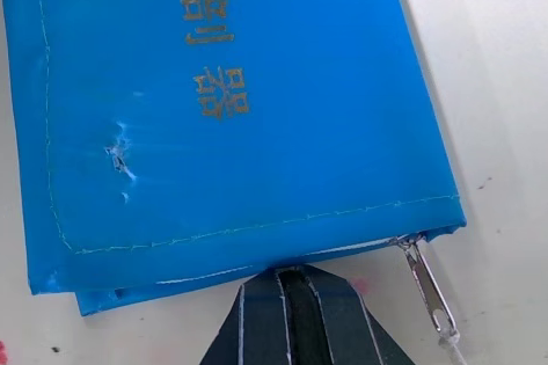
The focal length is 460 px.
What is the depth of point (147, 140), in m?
0.090
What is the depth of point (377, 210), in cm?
8.9
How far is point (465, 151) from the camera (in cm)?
10.7
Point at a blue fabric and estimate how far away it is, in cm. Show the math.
Pixel: (242, 130)
Opposite edges: (19, 147), (431, 109)
Apparent size = sqrt((431 - 19)^2 + (147 - 109)^2) = 414 px
Real size: about 8.3 cm
Depth = focal length * real size / apparent size = 460 * 8.3 / 414 = 9.2 cm
